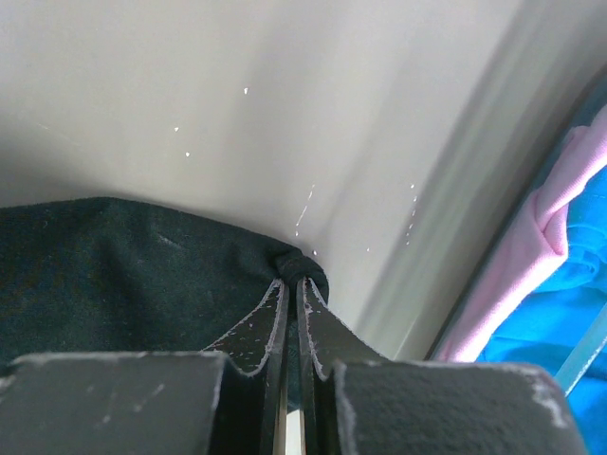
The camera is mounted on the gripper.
farther object (the spot at pixel (458, 267) | the black t-shirt at (124, 276))	The spot at pixel (458, 267).
further back: the spot at pixel (10, 135) or the spot at pixel (384, 116)	The spot at pixel (384, 116).
the spot at pixel (438, 53) depth (from camera)	5.4 inches.
